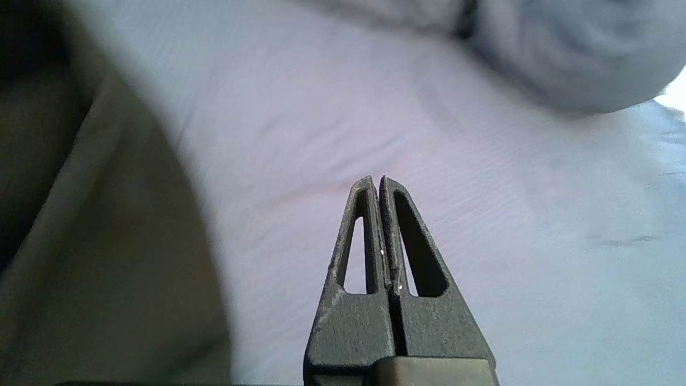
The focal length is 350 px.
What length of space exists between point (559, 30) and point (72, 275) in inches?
22.34

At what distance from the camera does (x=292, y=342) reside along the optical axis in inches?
7.75

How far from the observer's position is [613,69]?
0.46 meters

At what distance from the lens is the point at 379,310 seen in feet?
0.26

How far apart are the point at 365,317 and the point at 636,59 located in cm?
55.8

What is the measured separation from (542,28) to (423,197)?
33.5 centimetres

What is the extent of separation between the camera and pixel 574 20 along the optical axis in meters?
0.44

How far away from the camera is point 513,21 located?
460 millimetres

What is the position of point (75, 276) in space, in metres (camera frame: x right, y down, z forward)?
(-0.118, 0.036, 0.147)

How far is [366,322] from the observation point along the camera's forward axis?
2.97 inches

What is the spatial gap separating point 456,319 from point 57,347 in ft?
0.50

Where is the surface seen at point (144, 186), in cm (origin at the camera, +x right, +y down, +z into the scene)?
(-10.6, -0.4, 18.0)

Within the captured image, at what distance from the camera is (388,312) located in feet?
0.26

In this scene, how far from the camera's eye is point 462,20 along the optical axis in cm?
48.6

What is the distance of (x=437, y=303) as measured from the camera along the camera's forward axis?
7.9 centimetres

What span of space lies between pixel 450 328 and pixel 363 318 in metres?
0.02

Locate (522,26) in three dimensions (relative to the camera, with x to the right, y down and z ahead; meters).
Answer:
(0.241, -0.229, 0.460)
